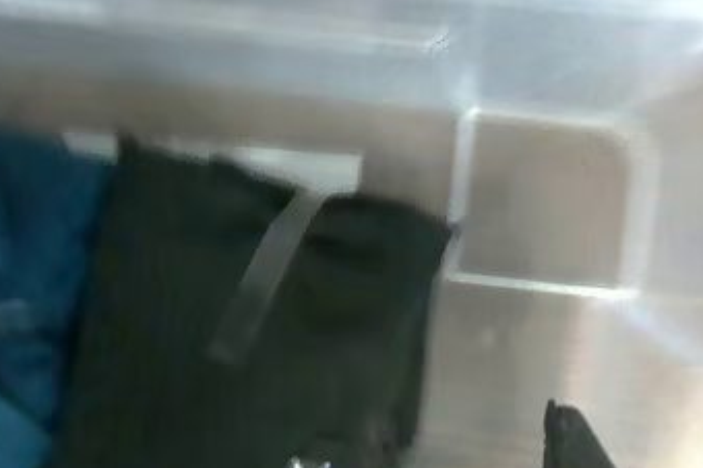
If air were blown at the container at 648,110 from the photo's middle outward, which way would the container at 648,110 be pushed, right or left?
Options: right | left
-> right
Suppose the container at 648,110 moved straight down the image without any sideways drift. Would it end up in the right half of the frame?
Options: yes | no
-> yes
